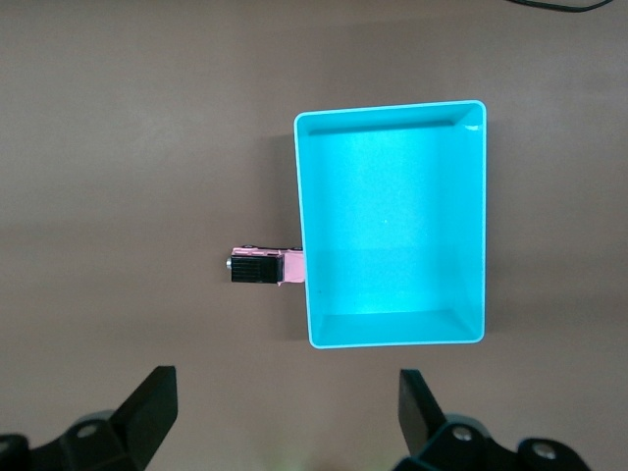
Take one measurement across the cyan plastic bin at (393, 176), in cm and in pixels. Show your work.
Actual size ≈ 32.8 cm
Edge pixels: (389, 106), (399, 344)
Size in the image = √((399 − 389)² + (344 − 106)²) = 238 px
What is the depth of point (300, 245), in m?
0.627
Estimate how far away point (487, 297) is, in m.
0.620
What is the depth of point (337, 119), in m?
0.527
